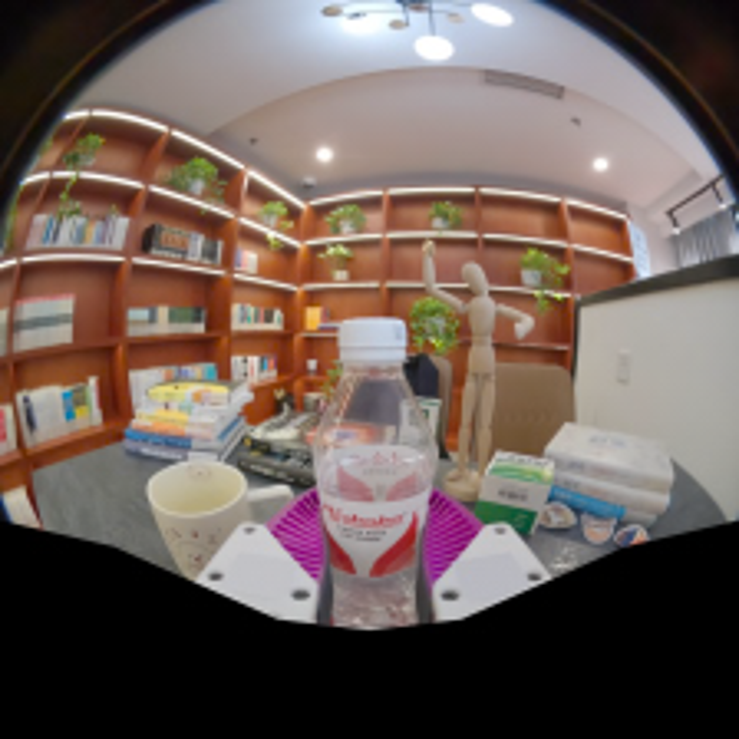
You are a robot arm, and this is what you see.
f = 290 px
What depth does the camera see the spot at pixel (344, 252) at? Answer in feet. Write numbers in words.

eight feet

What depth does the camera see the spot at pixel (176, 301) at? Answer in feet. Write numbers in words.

five feet

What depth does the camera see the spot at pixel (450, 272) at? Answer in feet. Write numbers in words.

seven feet

